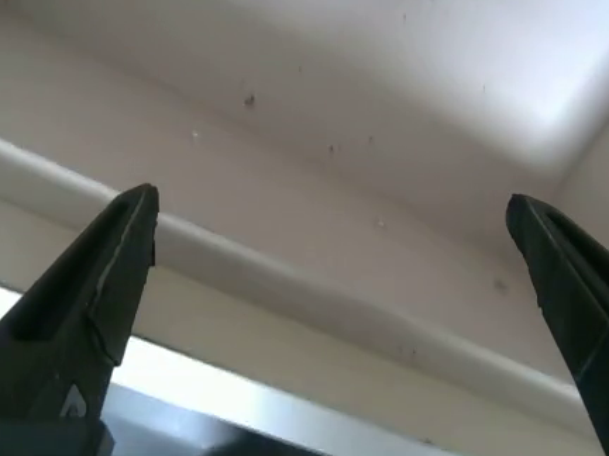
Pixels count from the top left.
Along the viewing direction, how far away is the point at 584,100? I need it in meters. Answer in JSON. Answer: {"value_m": 0.237}
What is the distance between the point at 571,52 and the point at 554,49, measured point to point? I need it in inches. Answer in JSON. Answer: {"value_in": 0.3}
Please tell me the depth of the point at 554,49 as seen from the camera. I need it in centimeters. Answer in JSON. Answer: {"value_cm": 22.7}
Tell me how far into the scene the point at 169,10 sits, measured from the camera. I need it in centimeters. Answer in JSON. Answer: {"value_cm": 22.8}
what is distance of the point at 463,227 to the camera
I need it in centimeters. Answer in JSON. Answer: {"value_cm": 26.8}
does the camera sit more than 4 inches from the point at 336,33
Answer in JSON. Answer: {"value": true}
